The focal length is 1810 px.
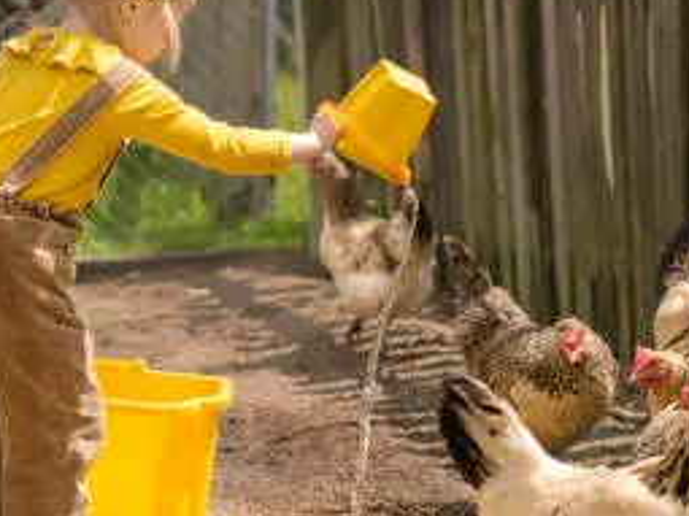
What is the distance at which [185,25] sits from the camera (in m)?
10.8

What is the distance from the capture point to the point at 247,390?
6665 millimetres

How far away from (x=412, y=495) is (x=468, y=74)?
2.77 metres

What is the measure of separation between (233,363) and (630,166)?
1.88 metres

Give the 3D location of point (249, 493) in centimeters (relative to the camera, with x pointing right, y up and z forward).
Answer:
(-27, -68, 532)

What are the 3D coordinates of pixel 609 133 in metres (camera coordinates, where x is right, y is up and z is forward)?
(0.93, 0.44, 6.36)

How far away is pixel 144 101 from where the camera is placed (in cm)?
403

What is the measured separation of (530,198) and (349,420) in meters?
1.34

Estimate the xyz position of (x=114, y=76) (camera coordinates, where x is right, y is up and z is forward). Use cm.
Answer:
(-51, 40, 403)

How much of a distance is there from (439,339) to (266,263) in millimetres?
2106

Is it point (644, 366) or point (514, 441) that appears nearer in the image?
point (514, 441)

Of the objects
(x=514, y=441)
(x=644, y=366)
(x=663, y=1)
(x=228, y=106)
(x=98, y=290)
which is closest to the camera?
(x=514, y=441)

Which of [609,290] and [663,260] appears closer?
[663,260]

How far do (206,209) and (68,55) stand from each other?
683cm

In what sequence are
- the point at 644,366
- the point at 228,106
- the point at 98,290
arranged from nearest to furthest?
the point at 644,366, the point at 98,290, the point at 228,106

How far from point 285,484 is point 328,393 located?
46.2 inches

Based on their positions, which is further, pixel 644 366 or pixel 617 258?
pixel 617 258

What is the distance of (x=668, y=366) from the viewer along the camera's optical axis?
4654 mm

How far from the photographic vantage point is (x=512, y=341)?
538 cm

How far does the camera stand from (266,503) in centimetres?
520

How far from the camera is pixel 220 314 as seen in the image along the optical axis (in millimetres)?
8099

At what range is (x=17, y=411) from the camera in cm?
412

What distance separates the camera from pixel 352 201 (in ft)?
25.4
